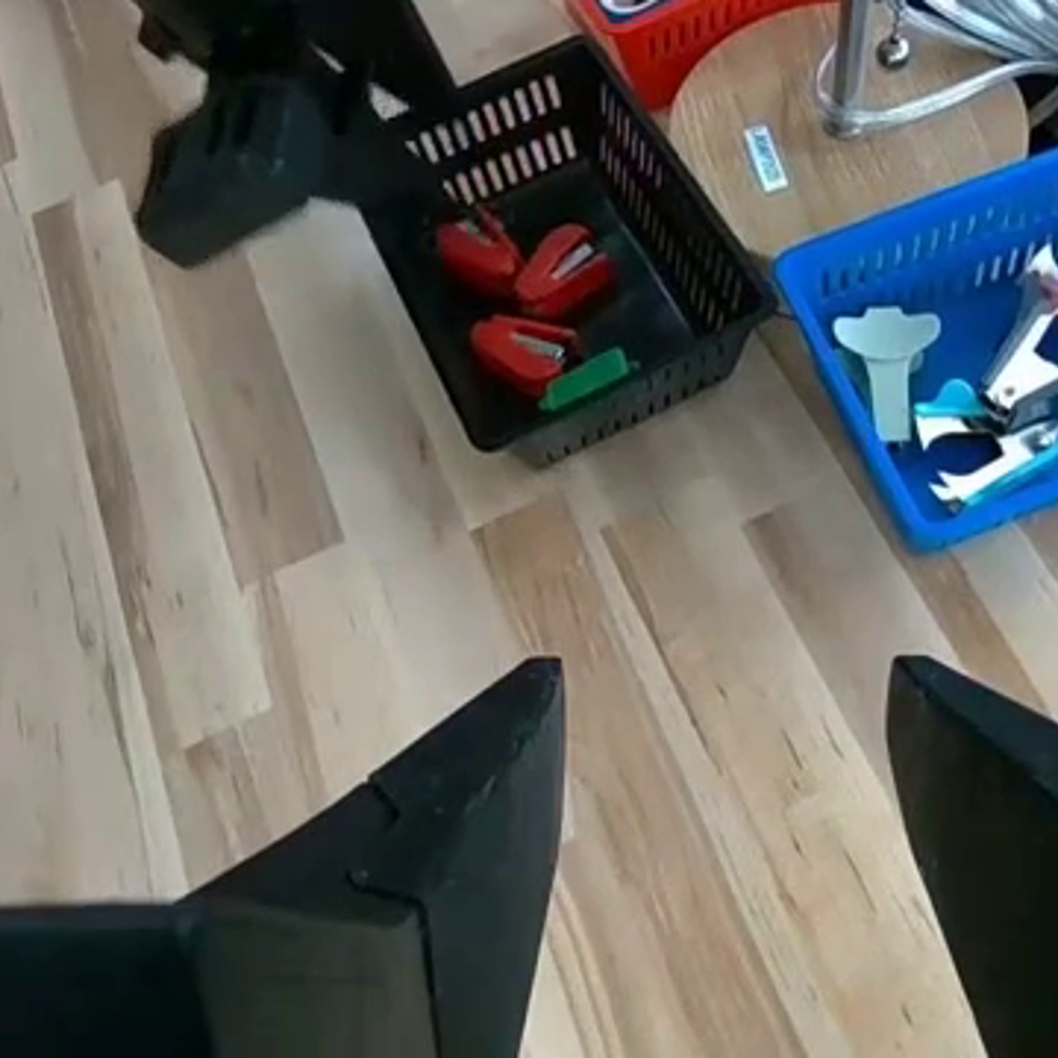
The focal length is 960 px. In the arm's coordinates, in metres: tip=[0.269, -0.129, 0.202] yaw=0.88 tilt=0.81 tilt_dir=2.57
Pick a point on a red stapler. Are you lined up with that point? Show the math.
Red stapler: pixel (562, 277)
Going straight down, the gripper lands at: (766, 878)
Error right in the picture ≈ -0.069 m
Error up in the picture ≈ 0.221 m
Picture right, in the arm's axes = (cos(yaw), sin(yaw)) = (cos(0.88), sin(0.88)) = (0.637, 0.771)
Picture up, in the arm's axes = (-sin(yaw), cos(yaw)) = (-0.771, 0.637)
Move = error right × picture right + error up × picture up = -0.069 × (0.637, 0.771) + 0.221 × (-0.771, 0.637) = (-0.214, 0.088) m
Goal = tip + move = (0.269, -0.129) + (-0.214, 0.088) = (0.055, -0.041) m
Distance to move = √((-0.214)² + 0.088²) = 0.231 m
Lined up (within 0.02 m)? 0.231 ≥ 0.02, so no
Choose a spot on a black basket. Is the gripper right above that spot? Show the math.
Black basket: pixel (551, 148)
Going straight down, the gripper lands at: (766, 878)
Error right in the picture ≈ -0.075 m
Error up in the picture ≈ 0.283 m
Picture right, in the arm's axes = (cos(yaw), sin(yaw)) = (cos(0.88), sin(0.88)) = (0.637, 0.771)
Picture up, in the arm's axes = (-sin(yaw), cos(yaw)) = (-0.771, 0.637)
Move = error right × picture right + error up × picture up = -0.075 × (0.637, 0.771) + 0.283 × (-0.771, 0.637) = (-0.266, 0.122) m
Goal = tip + move = (0.269, -0.129) + (-0.266, 0.122) = (0.003, -0.007) m
Distance to move = √((-0.266)² + 0.122²) = 0.293 m
Lined up (within 0.02 m)? 0.293 ≥ 0.02, so no
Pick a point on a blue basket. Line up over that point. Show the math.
Blue basket: pixel (930, 260)
Going straight down, the gripper lands at: (766, 878)
Error right in the picture ≈ 0.070 m
Error up in the picture ≈ 0.207 m
Picture right, in the arm's axes = (cos(yaw), sin(yaw)) = (cos(0.88), sin(0.88)) = (0.637, 0.771)
Picture up, in the arm's axes = (-sin(yaw), cos(yaw)) = (-0.771, 0.637)
Move = error right × picture right + error up × picture up = 0.070 × (0.637, 0.771) + 0.207 × (-0.771, 0.637) = (-0.115, 0.186) m
Goal = tip + move = (0.269, -0.129) + (-0.115, 0.186) = (0.154, 0.057) m
Distance to move = √((-0.115)² + 0.186²) = 0.219 m
Lined up before the move (within 0.02 m)? 0.219 ≥ 0.02, so no
